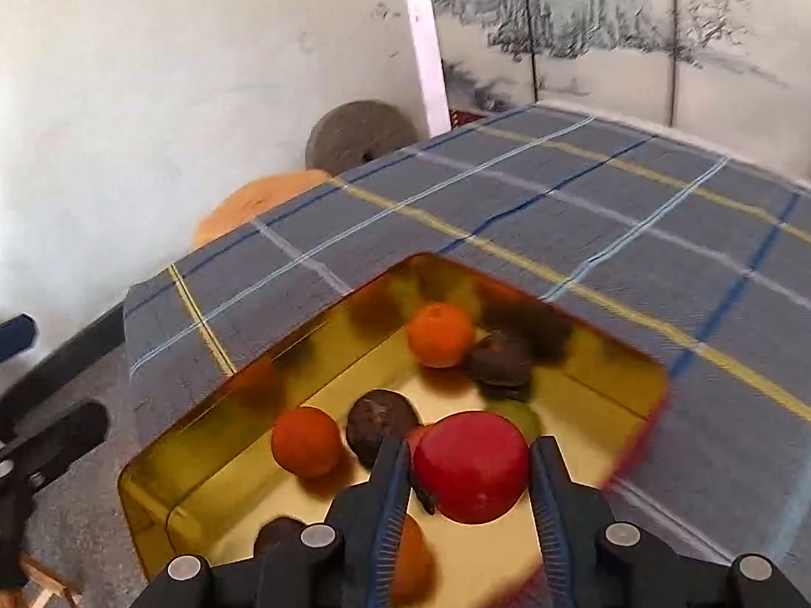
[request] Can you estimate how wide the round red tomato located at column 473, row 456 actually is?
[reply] 3 centimeters
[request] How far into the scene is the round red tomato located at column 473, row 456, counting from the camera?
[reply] 10 centimeters
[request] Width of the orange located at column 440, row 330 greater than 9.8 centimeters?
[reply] no
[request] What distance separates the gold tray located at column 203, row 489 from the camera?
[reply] 22 centimeters
